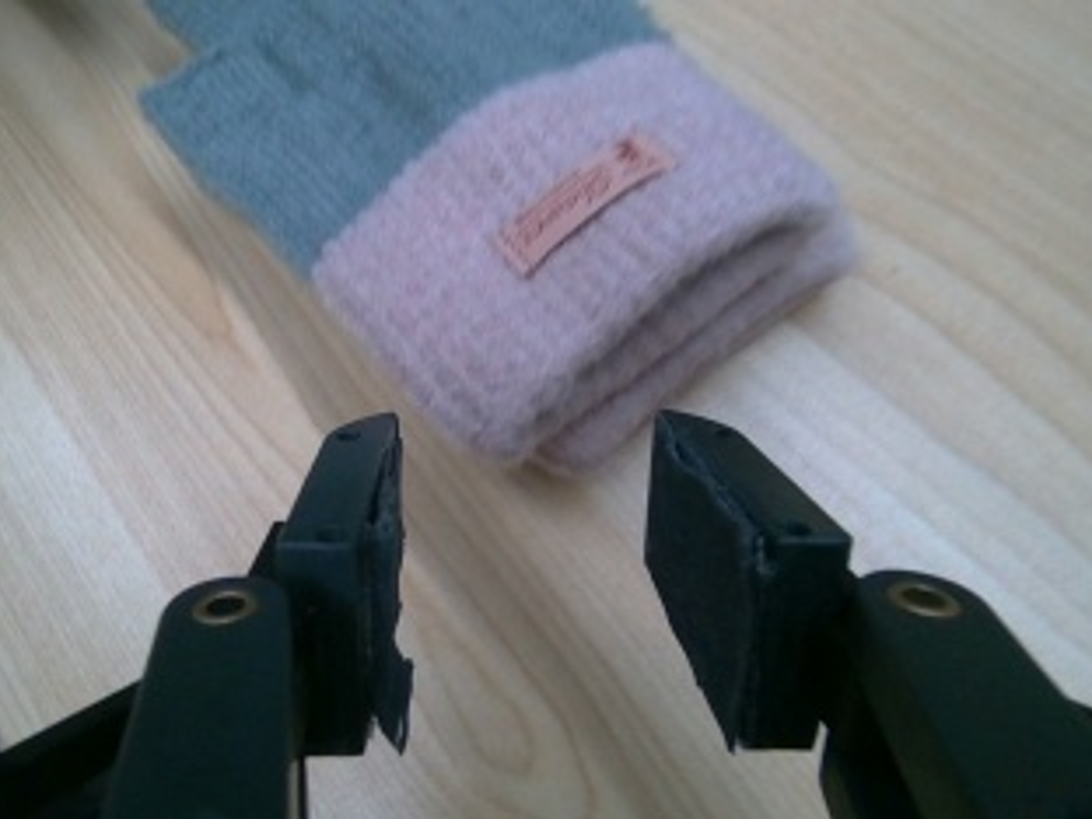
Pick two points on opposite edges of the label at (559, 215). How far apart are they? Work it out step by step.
Actual span ~ 3.1 cm
Edge pixels: (504, 258), (651, 145)
Span in the image = sqrt((651 - 504)**2 + (258 - 145)**2) = 185 px
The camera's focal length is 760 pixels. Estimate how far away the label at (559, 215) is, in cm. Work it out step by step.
Depth = focal length * actual span / span in the image = 760 * 3.1 / 185 = 12.7 cm
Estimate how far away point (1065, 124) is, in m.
0.168
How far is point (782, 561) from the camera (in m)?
0.069
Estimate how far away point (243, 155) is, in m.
0.160
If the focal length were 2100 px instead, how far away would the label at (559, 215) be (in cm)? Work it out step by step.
Depth = focal length * actual span / span in the image = 2100 * 3.1 / 185 = 35.2 cm
